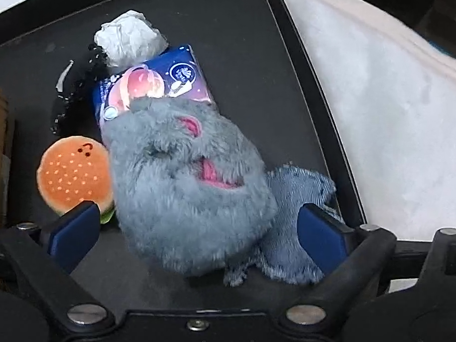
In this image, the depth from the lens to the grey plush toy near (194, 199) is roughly 142 mm.
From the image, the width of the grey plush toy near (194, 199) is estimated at 64 mm.
